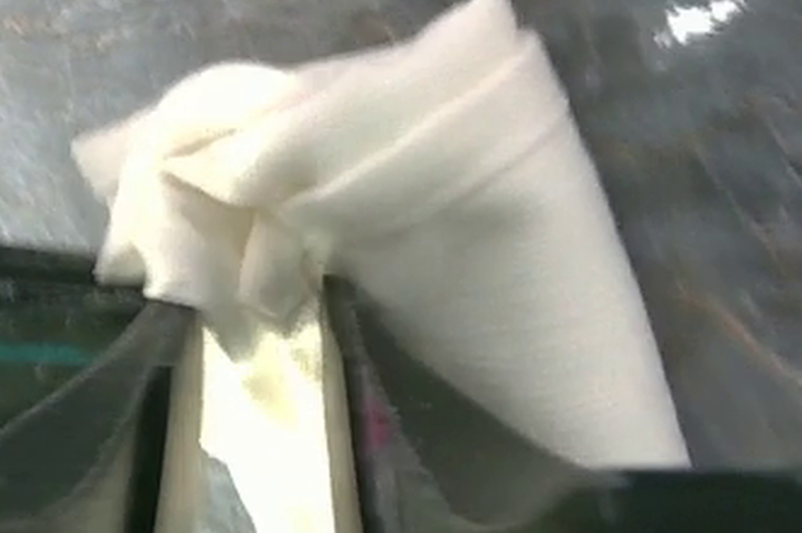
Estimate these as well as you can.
Would you say the case at pixel (522, 267) is less than 30 millimeters from the gripper's fingertips?
(A) Yes (B) No
B
